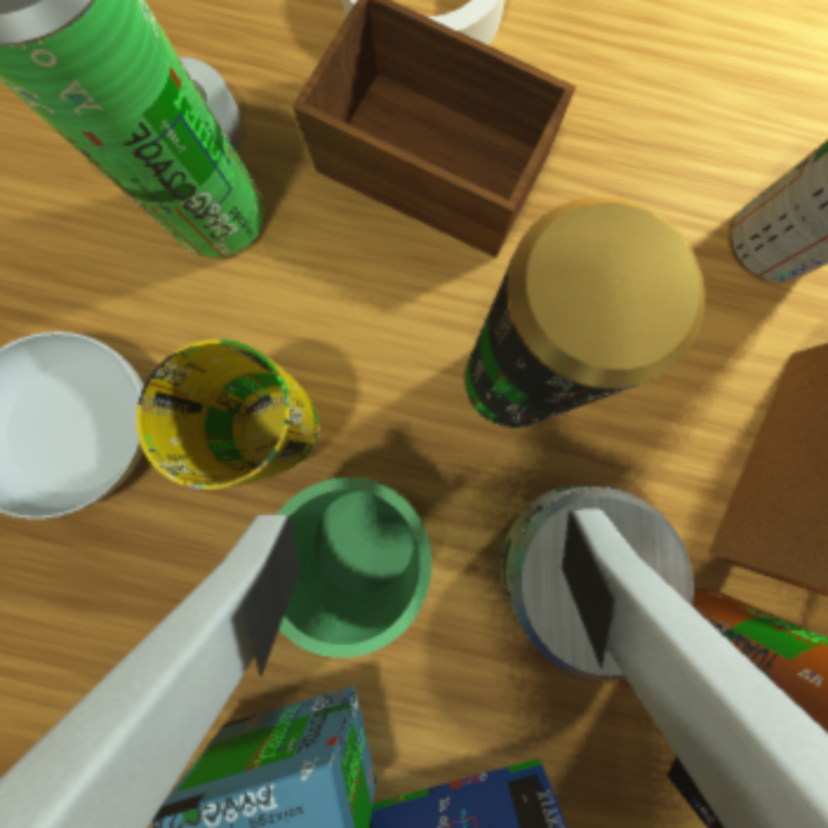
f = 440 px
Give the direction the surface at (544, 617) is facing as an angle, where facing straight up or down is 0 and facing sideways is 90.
1 deg
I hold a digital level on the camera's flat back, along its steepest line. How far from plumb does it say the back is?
83 deg
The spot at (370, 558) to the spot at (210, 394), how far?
11.0 cm
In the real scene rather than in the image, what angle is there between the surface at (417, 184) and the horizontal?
90 deg
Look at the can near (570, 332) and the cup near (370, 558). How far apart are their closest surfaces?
5.5 cm
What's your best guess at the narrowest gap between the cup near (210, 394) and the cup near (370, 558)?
1.3 cm
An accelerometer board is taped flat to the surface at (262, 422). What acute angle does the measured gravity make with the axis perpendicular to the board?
0 deg
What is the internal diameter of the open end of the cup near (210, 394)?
5.2 cm
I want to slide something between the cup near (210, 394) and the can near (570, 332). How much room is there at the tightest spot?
7.4 cm
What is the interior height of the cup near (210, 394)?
7.4 cm
